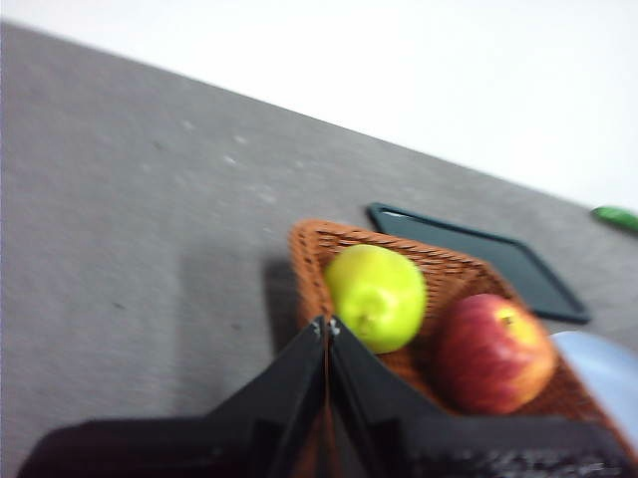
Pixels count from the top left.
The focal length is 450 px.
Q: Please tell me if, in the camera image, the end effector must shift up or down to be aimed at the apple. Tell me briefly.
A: Should be down.
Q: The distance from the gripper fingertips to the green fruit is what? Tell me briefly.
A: It's 13.3 cm.
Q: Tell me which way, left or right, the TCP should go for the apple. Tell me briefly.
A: Should be right.
